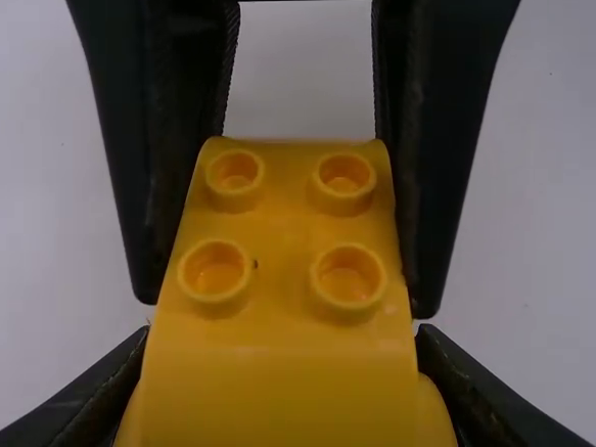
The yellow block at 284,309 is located 1.7 inches from the end effector's fingertips.
